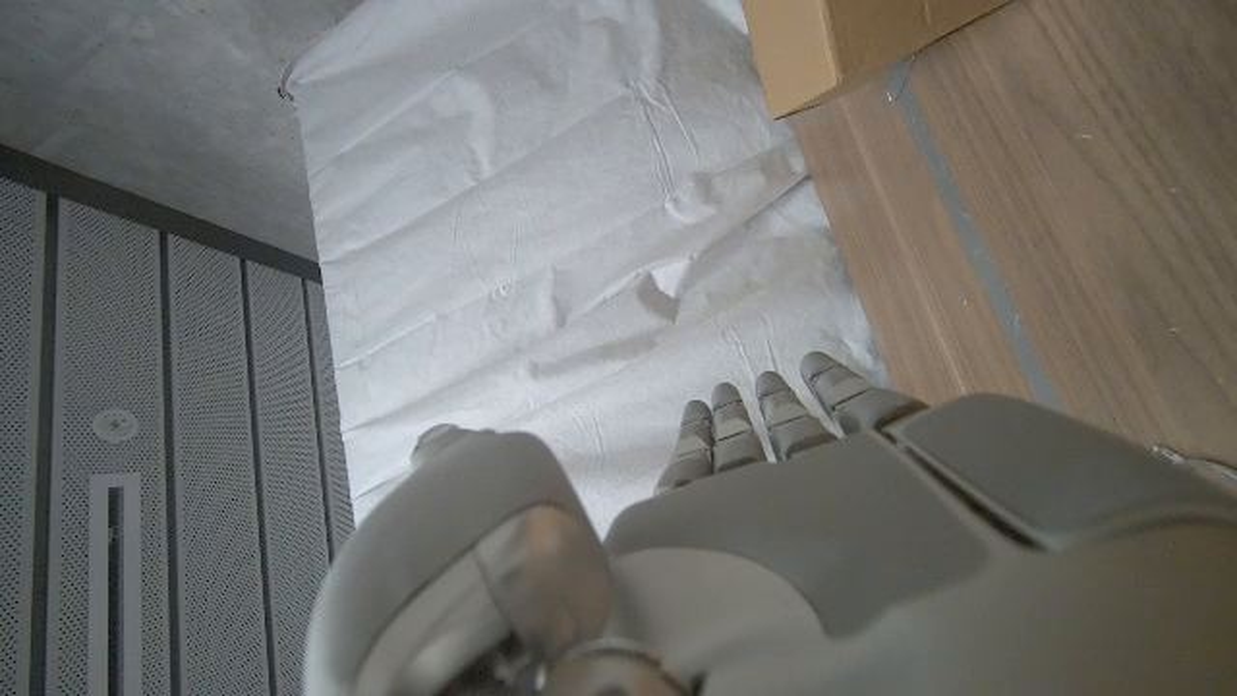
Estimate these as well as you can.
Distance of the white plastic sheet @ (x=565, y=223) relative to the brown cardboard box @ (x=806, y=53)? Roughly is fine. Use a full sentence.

A string stretched from the brown cardboard box @ (x=806, y=53) to the white plastic sheet @ (x=565, y=223) would measure 51 centimetres.

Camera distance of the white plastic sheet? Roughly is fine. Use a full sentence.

The range from the camera to the white plastic sheet is 69 centimetres.

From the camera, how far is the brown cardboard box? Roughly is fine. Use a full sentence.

Looking through the camera, the brown cardboard box is about 22 centimetres away.

